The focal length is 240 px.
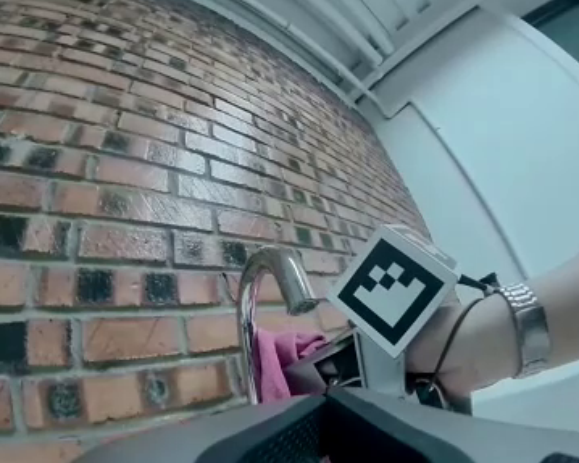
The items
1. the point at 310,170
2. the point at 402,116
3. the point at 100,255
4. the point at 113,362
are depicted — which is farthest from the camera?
the point at 402,116

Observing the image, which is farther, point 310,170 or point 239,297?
point 310,170

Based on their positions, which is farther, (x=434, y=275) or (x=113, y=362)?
(x=113, y=362)

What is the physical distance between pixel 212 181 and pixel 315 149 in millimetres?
481

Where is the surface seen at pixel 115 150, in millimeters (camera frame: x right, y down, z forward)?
(-276, -134, 351)

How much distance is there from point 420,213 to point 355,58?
1358 mm

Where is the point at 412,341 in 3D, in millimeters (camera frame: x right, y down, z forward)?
(84, 74, 141)

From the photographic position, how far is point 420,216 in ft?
4.542

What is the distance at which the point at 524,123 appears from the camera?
1011mm

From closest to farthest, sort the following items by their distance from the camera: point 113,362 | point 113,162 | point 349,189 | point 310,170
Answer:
1. point 113,362
2. point 113,162
3. point 310,170
4. point 349,189

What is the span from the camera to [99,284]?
249mm

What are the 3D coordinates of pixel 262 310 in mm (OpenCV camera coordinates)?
(-45, 124, 371)

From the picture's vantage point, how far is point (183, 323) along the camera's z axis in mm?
287

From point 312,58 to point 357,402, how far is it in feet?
6.913

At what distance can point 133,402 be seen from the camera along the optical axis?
0.202 m

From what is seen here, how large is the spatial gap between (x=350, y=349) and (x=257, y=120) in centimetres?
66.9

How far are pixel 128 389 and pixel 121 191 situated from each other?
26.3cm

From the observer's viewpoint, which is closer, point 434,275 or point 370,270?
point 434,275

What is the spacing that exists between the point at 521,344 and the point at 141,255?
1.311ft

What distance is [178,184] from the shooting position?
398 mm

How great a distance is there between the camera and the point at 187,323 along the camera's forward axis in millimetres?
291

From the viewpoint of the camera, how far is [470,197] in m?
1.219

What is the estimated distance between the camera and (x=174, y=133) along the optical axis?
0.452 m
